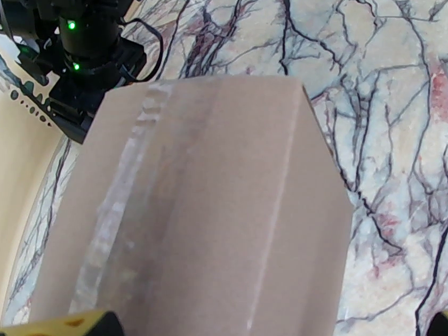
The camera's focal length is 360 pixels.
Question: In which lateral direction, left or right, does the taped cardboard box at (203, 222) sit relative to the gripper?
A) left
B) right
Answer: A

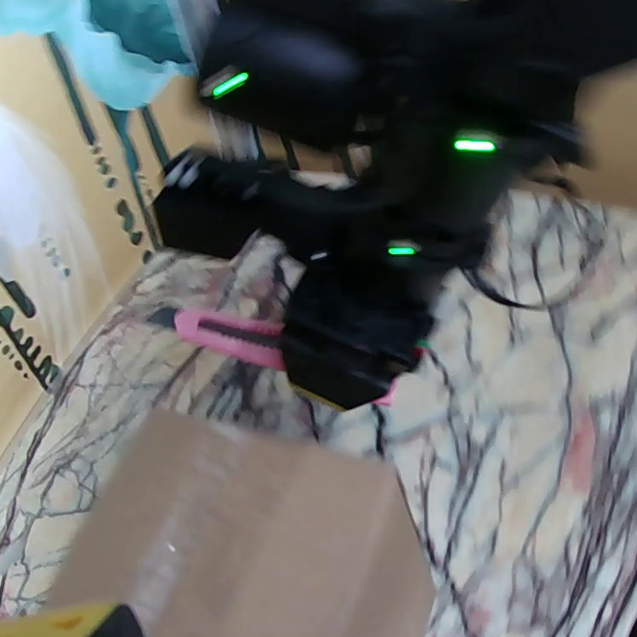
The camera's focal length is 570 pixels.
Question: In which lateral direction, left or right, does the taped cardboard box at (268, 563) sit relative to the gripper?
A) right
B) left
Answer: B

